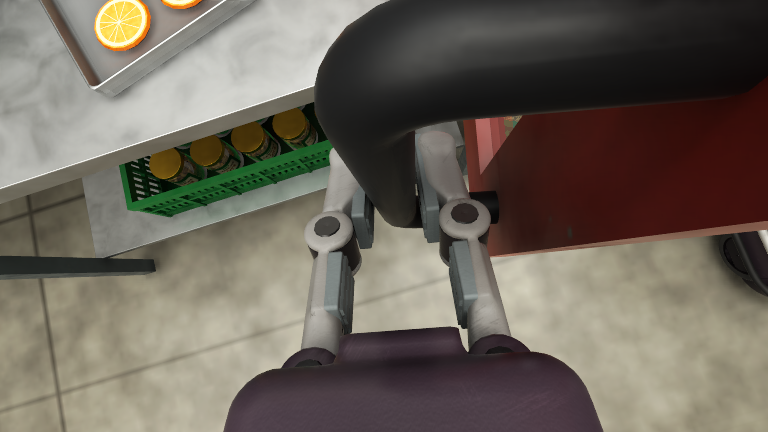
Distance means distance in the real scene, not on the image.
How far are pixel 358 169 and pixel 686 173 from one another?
0.044 m

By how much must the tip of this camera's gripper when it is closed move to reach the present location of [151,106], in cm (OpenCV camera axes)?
(-23.5, -9.7, 25.7)

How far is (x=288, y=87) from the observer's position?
366mm

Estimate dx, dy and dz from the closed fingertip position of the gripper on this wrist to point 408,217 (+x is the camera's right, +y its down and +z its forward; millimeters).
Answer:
(5, 13, 13)

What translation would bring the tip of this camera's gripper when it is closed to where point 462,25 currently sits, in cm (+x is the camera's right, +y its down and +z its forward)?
(0.4, -0.5, -8.5)

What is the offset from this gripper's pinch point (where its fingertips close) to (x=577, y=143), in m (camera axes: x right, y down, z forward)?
(0.036, -0.002, -0.043)

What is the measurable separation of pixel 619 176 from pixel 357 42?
1.93 inches

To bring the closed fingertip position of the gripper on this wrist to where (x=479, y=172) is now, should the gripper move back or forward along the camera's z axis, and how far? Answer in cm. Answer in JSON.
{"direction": "forward", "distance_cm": 6.9}

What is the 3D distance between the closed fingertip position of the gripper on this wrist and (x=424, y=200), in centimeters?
2.2

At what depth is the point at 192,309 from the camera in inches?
46.65

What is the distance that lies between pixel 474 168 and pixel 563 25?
17.2cm

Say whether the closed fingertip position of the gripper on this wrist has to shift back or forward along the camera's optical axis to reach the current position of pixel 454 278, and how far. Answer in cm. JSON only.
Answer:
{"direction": "back", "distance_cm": 3.3}

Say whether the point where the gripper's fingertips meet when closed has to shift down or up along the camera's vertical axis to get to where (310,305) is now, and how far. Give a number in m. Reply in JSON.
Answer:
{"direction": "down", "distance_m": 0.032}

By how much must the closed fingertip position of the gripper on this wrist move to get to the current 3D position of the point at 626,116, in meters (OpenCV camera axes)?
(0.035, -0.003, -0.060)

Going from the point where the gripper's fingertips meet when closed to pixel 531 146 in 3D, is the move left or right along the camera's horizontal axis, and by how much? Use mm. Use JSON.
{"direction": "right", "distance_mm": 38}

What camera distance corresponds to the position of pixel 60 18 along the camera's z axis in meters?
0.390

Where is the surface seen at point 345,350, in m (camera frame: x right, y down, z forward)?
(-0.007, 0.023, 0.065)

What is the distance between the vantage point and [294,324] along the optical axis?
1.152m

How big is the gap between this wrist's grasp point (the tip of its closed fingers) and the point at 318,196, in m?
1.100

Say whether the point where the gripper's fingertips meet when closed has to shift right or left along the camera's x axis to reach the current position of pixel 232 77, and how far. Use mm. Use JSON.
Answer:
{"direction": "left", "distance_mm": 153}
